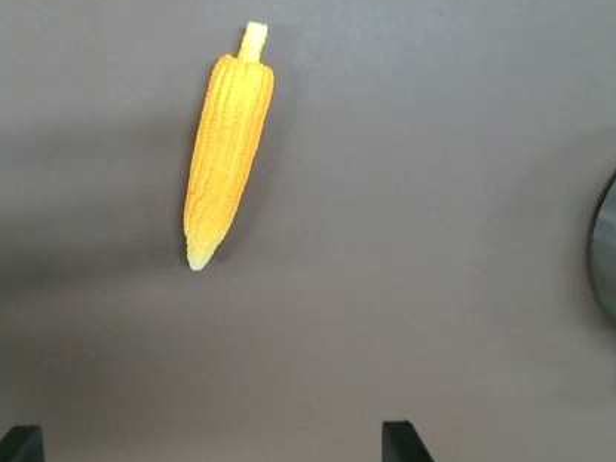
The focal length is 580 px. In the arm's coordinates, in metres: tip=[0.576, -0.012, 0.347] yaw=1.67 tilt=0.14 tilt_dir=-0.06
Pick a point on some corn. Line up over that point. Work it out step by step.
Corn: at (241, 80)
Going straight down, the gripper lands at: (244, 192)
Error right in the picture: about -0.001 m
Error up in the picture: about 0.091 m
Picture right, in the arm's axes = (cos(yaw), sin(yaw)) = (cos(1.67), sin(1.67)) = (-0.099, 0.995)
Picture up, in the arm's axes = (-sin(yaw), cos(yaw)) = (-0.995, -0.099)
Move = error right * picture right + error up * picture up = -0.001 * (-0.099, 0.995) + 0.091 * (-0.995, -0.099) = (-0.090, -0.010) m
Goal = tip + move = (0.576, -0.012) + (-0.090, -0.010) = (0.486, -0.022) m
Distance to move = sqrt((-0.090)^2 + (-0.010)^2) = 0.091 m
Already lined up (within 0.02 m)? 0.091 >= 0.02, so no
